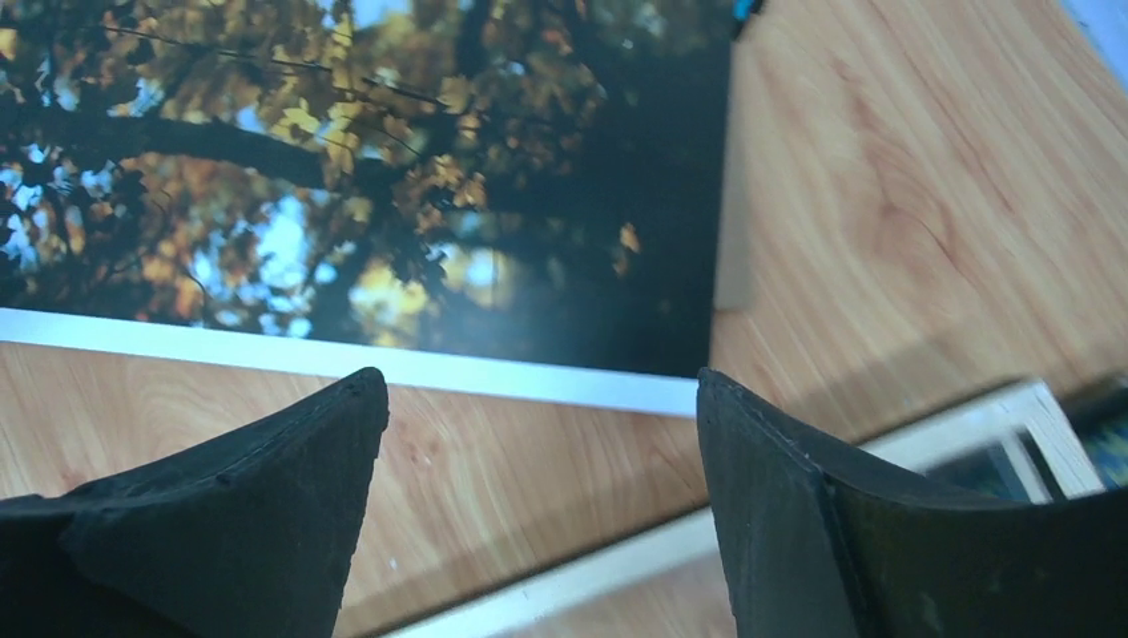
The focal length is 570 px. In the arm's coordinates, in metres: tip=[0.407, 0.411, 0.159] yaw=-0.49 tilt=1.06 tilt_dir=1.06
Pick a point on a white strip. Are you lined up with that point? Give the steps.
White strip: pixel (577, 386)
Spot straight below the gripper: (537, 401)
Error right in the picture ~ 0.020 m
Error up in the picture ~ 0.007 m
Picture right, in the arm's axes = (cos(yaw), sin(yaw)) = (cos(-0.49), sin(-0.49)) = (0.882, -0.471)
Picture up, in the arm's axes = (-sin(yaw), cos(yaw)) = (0.471, 0.882)
Move = error right * picture right + error up * picture up = 0.020 * (0.882, -0.471) + 0.007 * (0.471, 0.882) = (0.021, -0.003) m
Goal = tip + move = (0.407, 0.411) + (0.021, -0.003) = (0.428, 0.408) m
Length of the move = sqrt(0.021**2 + (-0.003)**2) = 0.021 m
Lined up (within 0.02 m)? 0.021 >= 0.02, so no
